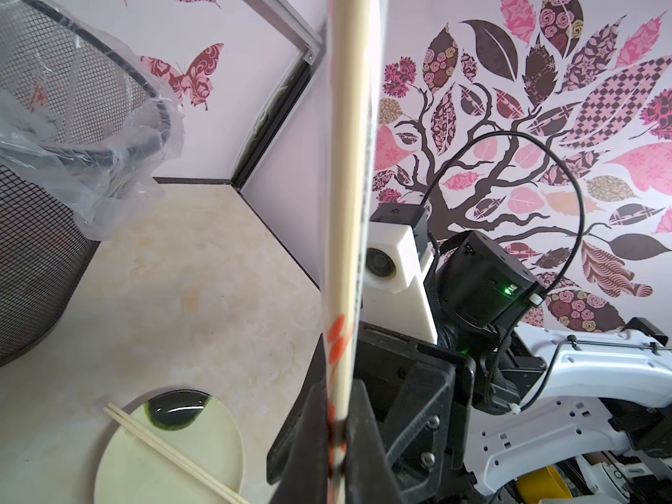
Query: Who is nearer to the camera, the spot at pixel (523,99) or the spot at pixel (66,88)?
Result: The spot at pixel (66,88)
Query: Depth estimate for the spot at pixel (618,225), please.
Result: 59.0 cm
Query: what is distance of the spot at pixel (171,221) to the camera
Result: 56.7 cm
